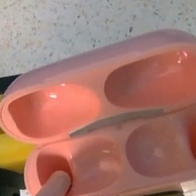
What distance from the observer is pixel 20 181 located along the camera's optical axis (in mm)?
153

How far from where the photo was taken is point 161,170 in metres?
0.108

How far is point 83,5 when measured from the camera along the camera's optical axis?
39.8 centimetres

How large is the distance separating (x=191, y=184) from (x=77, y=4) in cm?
32.2

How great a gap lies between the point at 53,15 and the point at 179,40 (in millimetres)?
340

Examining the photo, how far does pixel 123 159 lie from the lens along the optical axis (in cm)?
10.9

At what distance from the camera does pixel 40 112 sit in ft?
0.368

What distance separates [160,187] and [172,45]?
0.122ft

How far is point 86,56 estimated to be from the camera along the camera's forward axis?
4.07 inches

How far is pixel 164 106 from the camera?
10.8cm

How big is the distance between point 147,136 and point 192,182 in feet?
0.055

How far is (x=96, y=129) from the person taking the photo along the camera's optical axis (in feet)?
0.373

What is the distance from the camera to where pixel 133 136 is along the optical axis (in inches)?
4.37

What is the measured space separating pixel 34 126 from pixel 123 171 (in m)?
0.028

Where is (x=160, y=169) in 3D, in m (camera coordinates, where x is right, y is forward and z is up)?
(0.016, 0.109, -0.019)

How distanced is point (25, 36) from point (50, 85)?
1.142 ft

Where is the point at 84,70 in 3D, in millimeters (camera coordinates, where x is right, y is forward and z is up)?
(-4, 100, 7)

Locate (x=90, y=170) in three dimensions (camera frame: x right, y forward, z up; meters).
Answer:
(-0.002, 0.114, -0.020)
